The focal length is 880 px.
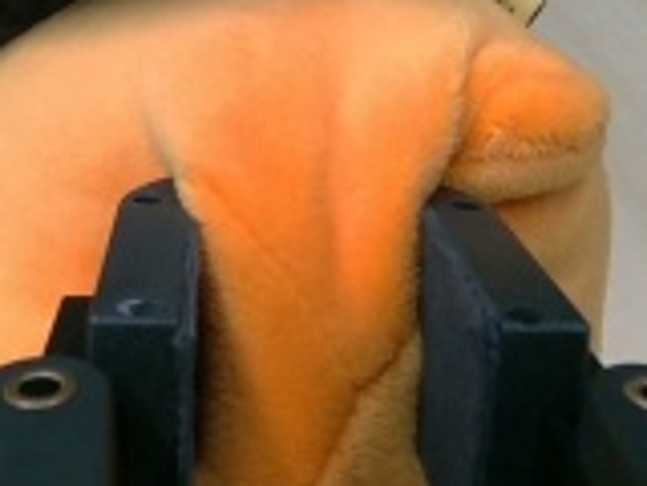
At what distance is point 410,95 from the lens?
0.091m

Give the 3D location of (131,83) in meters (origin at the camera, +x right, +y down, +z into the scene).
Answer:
(-0.021, -0.017, 0.093)

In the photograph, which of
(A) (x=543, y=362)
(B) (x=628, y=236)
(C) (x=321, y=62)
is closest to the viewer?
(A) (x=543, y=362)

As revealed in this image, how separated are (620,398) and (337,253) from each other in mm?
30

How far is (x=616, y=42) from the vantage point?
11.33 inches

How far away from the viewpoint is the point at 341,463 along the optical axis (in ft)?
0.286

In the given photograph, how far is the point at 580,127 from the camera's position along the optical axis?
0.100 m

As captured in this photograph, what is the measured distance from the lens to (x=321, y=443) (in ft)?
0.284

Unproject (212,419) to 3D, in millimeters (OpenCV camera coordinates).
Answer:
(-11, 17, 87)

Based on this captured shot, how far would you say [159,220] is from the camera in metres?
0.084

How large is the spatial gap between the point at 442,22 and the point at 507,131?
0.045 ft

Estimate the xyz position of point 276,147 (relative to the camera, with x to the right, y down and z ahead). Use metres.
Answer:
(-0.005, -0.010, 0.089)

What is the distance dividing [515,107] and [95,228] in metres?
0.047

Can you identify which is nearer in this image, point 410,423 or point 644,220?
point 410,423

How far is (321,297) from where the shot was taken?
0.287 ft

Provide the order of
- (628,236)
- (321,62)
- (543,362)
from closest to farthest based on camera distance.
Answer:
1. (543,362)
2. (321,62)
3. (628,236)

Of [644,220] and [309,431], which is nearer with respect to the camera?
[309,431]

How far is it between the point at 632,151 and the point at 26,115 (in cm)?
20.4

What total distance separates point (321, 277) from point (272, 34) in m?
0.027

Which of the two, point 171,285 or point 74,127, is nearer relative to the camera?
point 171,285

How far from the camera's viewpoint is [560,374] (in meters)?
0.072

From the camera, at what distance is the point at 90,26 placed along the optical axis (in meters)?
0.122
